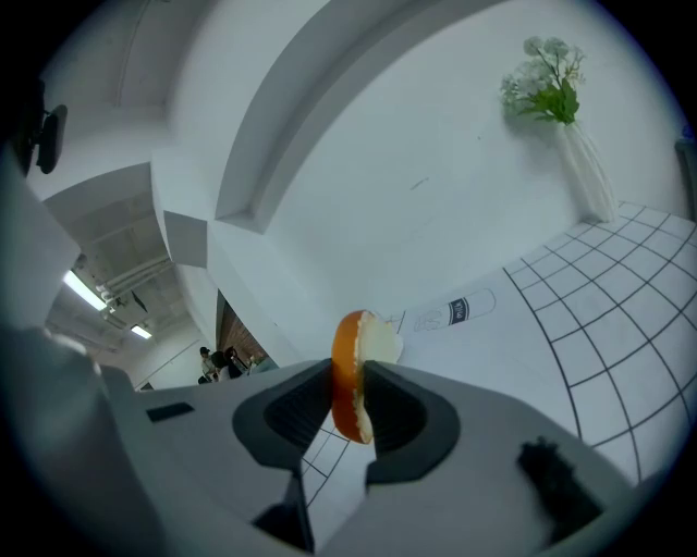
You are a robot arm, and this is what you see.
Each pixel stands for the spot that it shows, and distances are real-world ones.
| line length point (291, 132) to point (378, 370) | 66 centimeters |
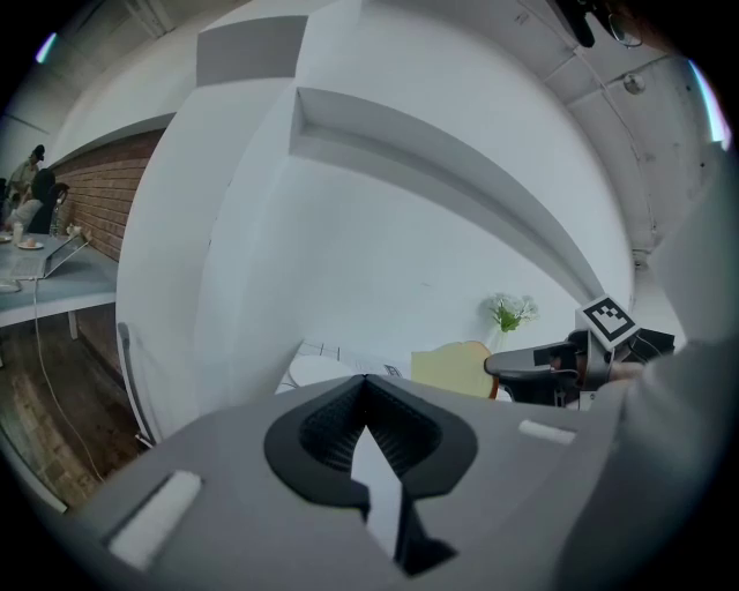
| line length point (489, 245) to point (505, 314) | 28 centimeters |
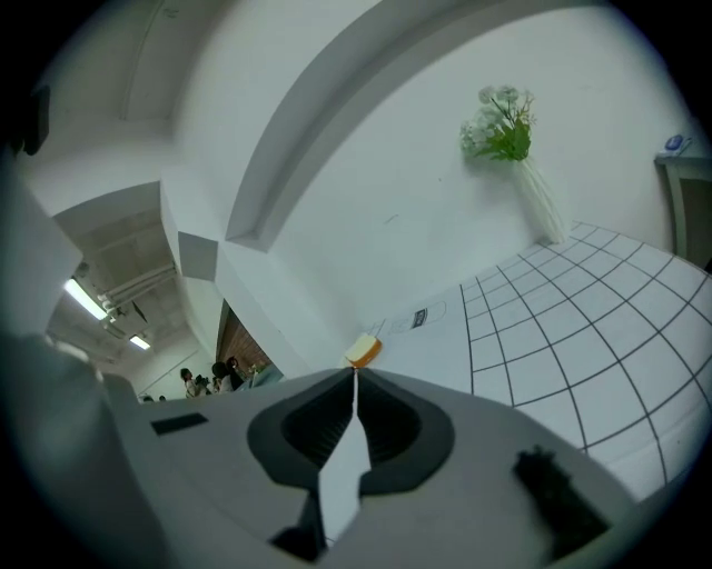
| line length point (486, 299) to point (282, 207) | 78 centimeters |
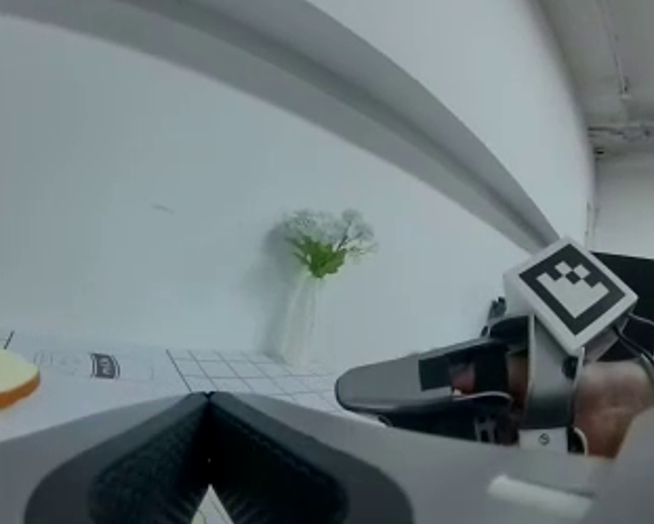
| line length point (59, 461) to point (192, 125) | 63 centimeters |
